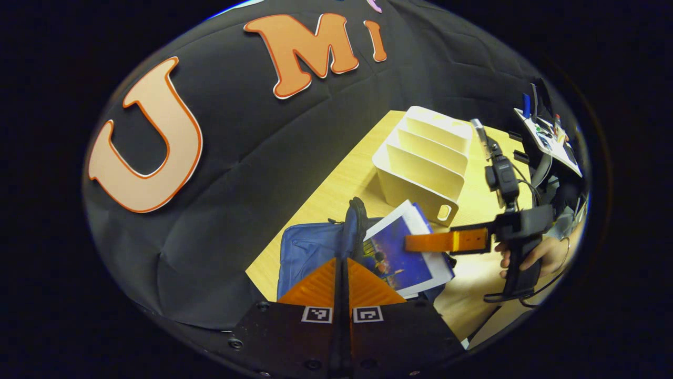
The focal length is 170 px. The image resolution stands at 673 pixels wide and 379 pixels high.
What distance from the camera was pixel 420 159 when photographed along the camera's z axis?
1.267ft

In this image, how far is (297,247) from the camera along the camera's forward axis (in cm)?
39.2

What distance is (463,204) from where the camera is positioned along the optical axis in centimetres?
41.0

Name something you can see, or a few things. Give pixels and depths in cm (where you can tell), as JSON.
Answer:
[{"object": "blue schoolbag", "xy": [309, 245], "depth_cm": 39.3}, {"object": "wooden table", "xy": [336, 195], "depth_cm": 60.3}, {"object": "cream bookshelf", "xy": [420, 162], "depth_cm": 39.6}, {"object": "book", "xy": [394, 252]}]

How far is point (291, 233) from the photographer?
426mm

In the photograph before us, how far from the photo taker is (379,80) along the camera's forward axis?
0.605 meters

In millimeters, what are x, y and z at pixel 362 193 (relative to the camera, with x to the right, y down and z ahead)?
(91, 5, 574)

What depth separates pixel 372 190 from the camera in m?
0.572

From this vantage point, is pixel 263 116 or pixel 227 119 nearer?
pixel 227 119

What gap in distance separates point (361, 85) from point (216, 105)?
53.8 cm

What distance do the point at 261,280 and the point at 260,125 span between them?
1.813ft

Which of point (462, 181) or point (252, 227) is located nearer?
point (462, 181)

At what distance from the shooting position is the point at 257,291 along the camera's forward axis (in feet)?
1.564

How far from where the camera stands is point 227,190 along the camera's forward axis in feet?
1.075

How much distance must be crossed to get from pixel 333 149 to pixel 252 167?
336 mm

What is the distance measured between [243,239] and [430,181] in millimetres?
583

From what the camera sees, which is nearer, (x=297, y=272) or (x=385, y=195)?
(x=297, y=272)

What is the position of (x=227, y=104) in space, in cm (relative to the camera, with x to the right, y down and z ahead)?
(-20.5, -18.8, 22.6)
